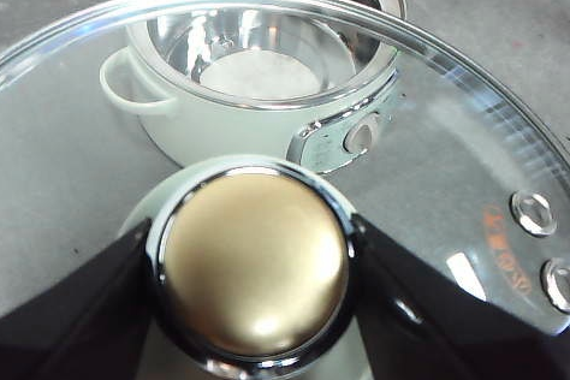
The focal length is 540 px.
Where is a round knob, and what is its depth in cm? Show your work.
Location: (255, 260)
Endpoints: (164, 265), (348, 265)
Size in pixels = 348 - 164 = 184 px
True size ≈ 3.6 cm
Depth = focal length · true size / size in pixels = 540 · 3.6 / 184 = 10.6 cm
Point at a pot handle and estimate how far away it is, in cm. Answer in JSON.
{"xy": [159, 107], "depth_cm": 41.0}
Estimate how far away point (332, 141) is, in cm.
42.4
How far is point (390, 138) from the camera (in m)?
0.540
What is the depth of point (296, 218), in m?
0.108
